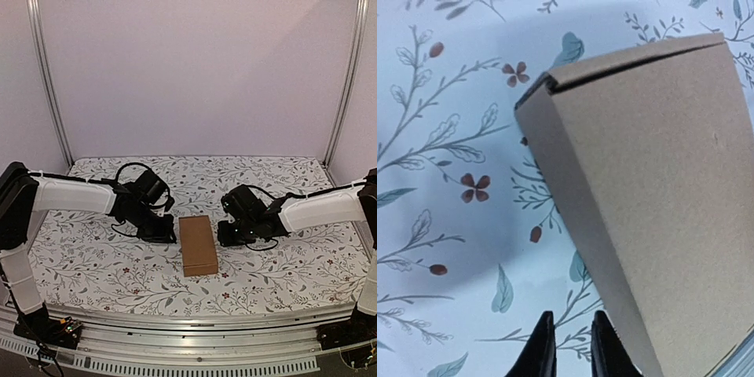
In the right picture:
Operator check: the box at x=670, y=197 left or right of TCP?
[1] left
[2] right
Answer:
2
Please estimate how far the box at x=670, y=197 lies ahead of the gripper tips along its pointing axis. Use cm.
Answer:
1.9 centimetres
